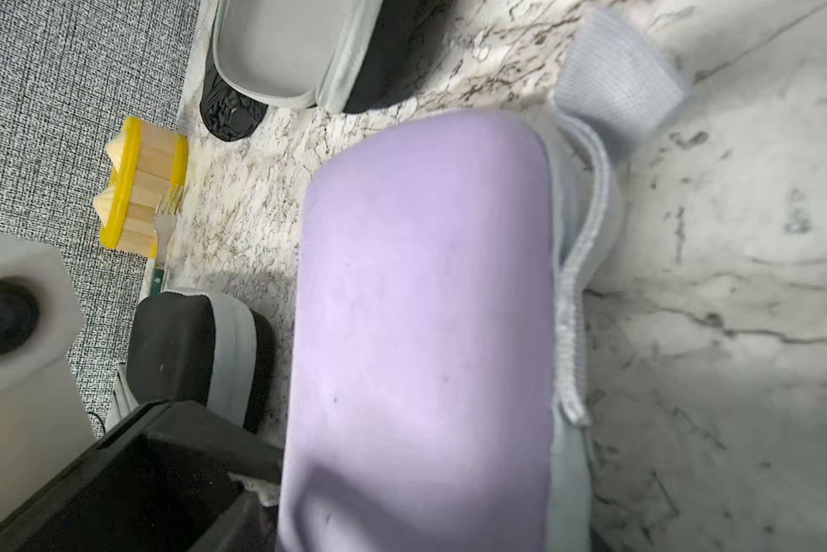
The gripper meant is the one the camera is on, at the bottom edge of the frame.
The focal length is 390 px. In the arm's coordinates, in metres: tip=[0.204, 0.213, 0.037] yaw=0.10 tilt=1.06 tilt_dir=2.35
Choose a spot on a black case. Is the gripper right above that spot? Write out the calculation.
Black case: pixel (185, 352)
Spot straight below the gripper: (404, 520)
Offset right in the image ≈ -0.159 m
Offset up in the image ≈ 0.053 m
Image right, in the arm's axes = (cos(yaw), sin(yaw)) = (cos(0.10), sin(0.10)) = (0.995, 0.100)
Image up, in the arm's axes = (-sin(yaw), cos(yaw)) = (-0.100, 0.995)
Move = offset right * image right + offset up * image up = -0.159 * (0.995, 0.100) + 0.053 * (-0.100, 0.995) = (-0.164, 0.037) m
New position = tip + move = (0.204, 0.213) + (-0.164, 0.037) = (0.040, 0.250) m
Distance to move = sqrt((-0.164)^2 + 0.037^2) = 0.168 m
Lined up (within 0.02 m)? 0.168 >= 0.02, so no
